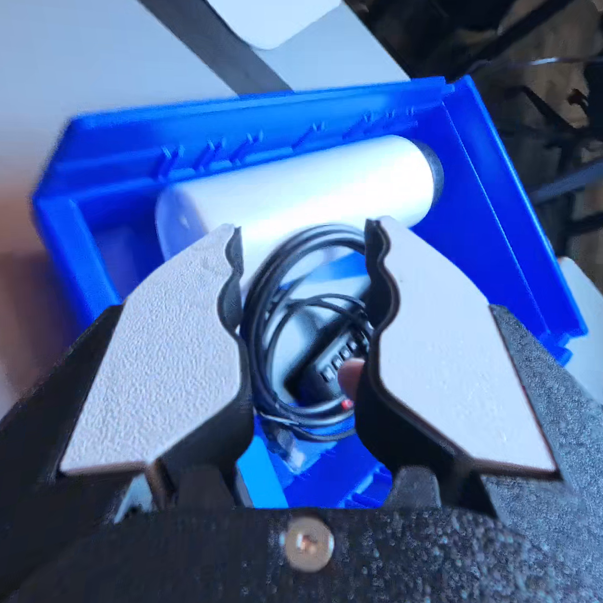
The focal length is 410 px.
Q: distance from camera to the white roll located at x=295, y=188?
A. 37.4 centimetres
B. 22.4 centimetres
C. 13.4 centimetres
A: B
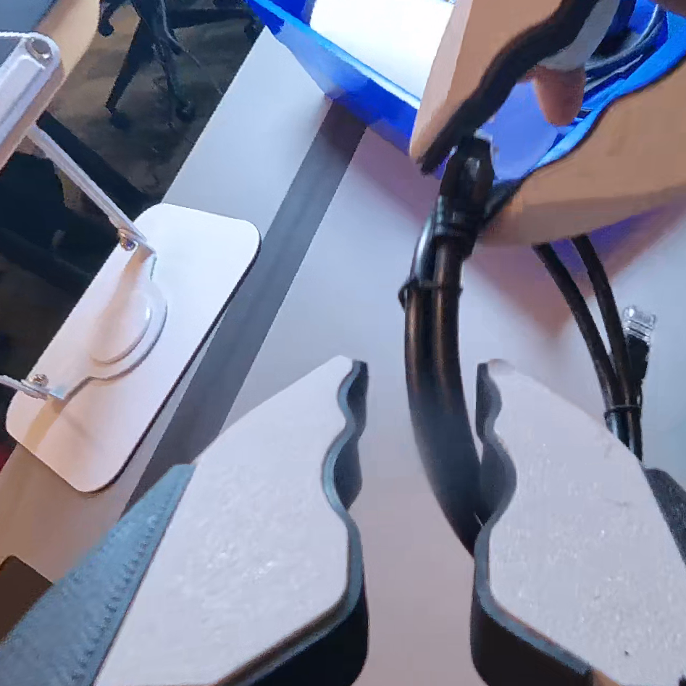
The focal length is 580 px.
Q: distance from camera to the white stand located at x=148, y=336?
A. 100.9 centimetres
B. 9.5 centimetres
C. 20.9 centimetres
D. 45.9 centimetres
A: D
